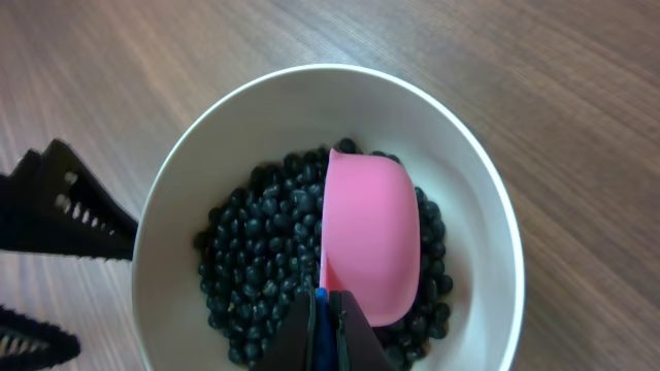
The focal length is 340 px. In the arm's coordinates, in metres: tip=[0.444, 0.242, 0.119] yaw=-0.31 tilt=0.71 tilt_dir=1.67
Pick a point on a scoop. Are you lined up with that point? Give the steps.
Scoop: pixel (371, 237)
Where the gripper would land if lowered straight down: (326, 307)
Error right in the picture ≈ 0.008 m
Error up in the picture ≈ 0.020 m
Picture right, in the arm's axes = (cos(yaw), sin(yaw)) = (cos(-0.31), sin(-0.31)) = (0.952, -0.305)
Picture up, in the arm's axes = (-sin(yaw), cos(yaw)) = (0.305, 0.952)
Move = error right × picture right + error up × picture up = 0.008 × (0.952, -0.305) + 0.020 × (0.305, 0.952) = (0.014, 0.017) m
New position = tip + move = (0.444, 0.242) + (0.014, 0.017) = (0.458, 0.259) m
Length of the move = √(0.014² + 0.017²) = 0.022 m
Lined up (within 0.02 m)? 0.022 ≥ 0.02, so no
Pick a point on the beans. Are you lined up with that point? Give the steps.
Beans: pixel (257, 269)
Where the gripper would land if lowered straight down: (326, 307)
Error right in the picture ≈ -0.060 m
Error up in the picture ≈ 0.007 m
Picture right, in the arm's axes = (cos(yaw), sin(yaw)) = (cos(-0.31), sin(-0.31)) = (0.952, -0.305)
Picture up, in the arm's axes = (-sin(yaw), cos(yaw)) = (0.305, 0.952)
Move = error right × picture right + error up × picture up = -0.060 × (0.952, -0.305) + 0.007 × (0.305, 0.952) = (-0.055, 0.025) m
New position = tip + move = (0.444, 0.242) + (-0.055, 0.025) = (0.389, 0.267) m
Length of the move = √((-0.055)² + 0.025²) = 0.060 m
Lined up (within 0.02 m)? 0.060 ≥ 0.02, so no
